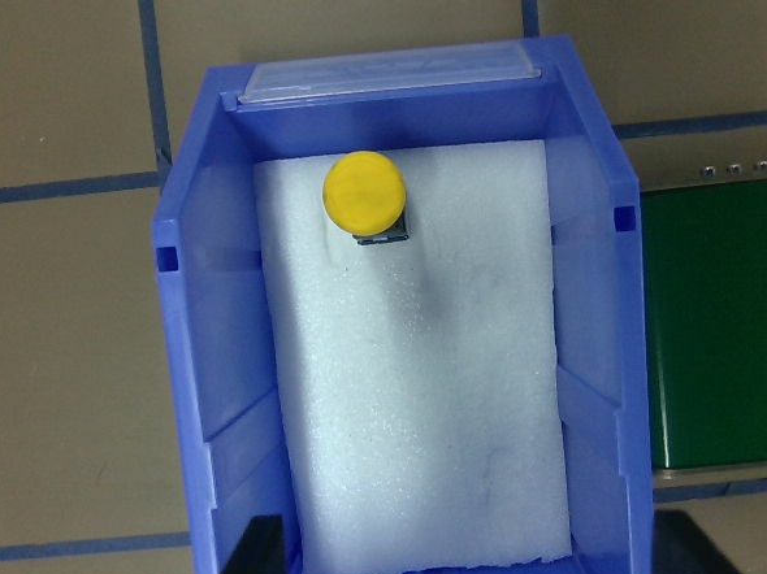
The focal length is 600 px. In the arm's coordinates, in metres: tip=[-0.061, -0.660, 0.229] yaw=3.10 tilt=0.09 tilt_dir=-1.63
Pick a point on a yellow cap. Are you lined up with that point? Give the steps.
Yellow cap: pixel (363, 185)
Going straight down, the gripper lands at: (440, 401)
Offset right in the image ≈ -0.035 m
Offset up in the image ≈ 0.113 m
Image right, in the arm's axes = (cos(yaw), sin(yaw)) = (cos(3.10), sin(3.10)) = (-0.999, 0.042)
Image up, in the arm's axes = (-sin(yaw), cos(yaw)) = (-0.042, -0.999)
Move = offset right × image right + offset up × image up = -0.035 × (-0.999, 0.042) + 0.113 × (-0.042, -0.999) = (0.030, -0.114) m
New position = tip + move = (-0.061, -0.660) + (0.030, -0.114) = (-0.031, -0.774) m
Length of the move = √(0.030² + (-0.114)²) = 0.118 m
Lined up (within 0.02 m)? 0.118 ≥ 0.02, so no
